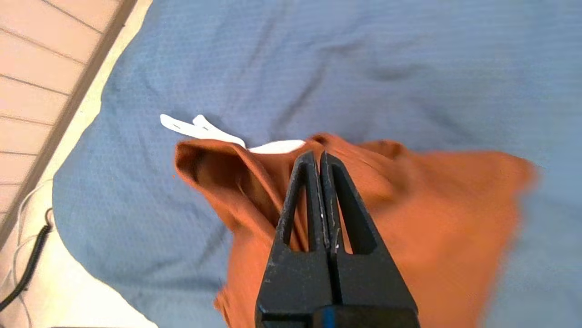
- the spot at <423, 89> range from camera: 23 cm.
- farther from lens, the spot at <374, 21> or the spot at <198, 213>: The spot at <198, 213>.
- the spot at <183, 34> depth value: 30 cm.
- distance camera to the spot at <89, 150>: 34 cm.
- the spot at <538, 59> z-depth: 21 cm.
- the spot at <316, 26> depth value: 26 cm.
